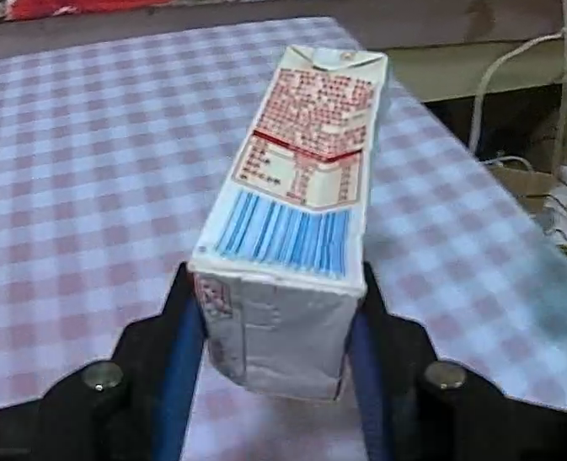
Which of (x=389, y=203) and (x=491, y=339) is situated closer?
(x=491, y=339)

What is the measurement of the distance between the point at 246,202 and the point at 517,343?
194 millimetres

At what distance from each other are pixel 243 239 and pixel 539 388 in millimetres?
195

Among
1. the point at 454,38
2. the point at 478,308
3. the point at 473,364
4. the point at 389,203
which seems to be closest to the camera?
the point at 473,364

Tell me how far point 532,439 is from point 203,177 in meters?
0.282

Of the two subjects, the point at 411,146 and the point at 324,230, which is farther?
the point at 411,146

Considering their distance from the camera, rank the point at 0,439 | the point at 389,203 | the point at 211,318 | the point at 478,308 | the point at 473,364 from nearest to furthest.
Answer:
1. the point at 0,439
2. the point at 211,318
3. the point at 473,364
4. the point at 478,308
5. the point at 389,203

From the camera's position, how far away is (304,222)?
115 mm

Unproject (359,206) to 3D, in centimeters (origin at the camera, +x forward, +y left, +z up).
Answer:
(12.2, -1.8, 0.6)

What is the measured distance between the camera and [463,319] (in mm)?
256

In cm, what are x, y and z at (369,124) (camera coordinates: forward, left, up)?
(14.2, -2.4, 3.0)

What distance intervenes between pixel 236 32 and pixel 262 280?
0.431m

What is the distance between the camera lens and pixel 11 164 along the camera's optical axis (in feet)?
1.067

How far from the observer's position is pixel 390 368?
8.5cm

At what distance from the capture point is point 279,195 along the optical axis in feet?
0.395

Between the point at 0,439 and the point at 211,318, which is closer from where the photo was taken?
the point at 0,439

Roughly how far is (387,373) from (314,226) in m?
0.041

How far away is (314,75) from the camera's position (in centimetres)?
15.2

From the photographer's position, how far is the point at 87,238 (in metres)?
0.286

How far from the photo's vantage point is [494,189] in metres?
0.330

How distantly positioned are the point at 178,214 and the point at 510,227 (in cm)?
20.6

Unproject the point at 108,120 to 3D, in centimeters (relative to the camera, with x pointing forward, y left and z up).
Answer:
(36.6, 13.2, 8.0)

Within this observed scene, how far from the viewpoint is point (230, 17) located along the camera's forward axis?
508 mm
